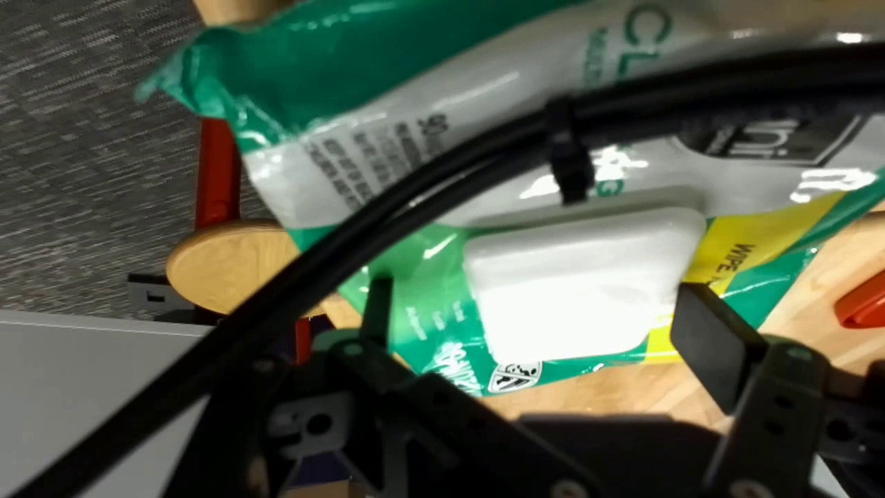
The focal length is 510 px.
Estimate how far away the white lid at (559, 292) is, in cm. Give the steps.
Actual span: about 5.9 cm
Edge pixels: (476, 305), (684, 274)
Span in the image = sqrt((684 - 476)^2 + (305 - 274)^2) = 210 px
Distance = focal length * actual span / span in the image = 510 * 5.9 / 210 = 14.3 cm
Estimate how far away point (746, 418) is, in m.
0.09
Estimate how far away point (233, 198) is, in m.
0.79
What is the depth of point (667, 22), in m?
0.08
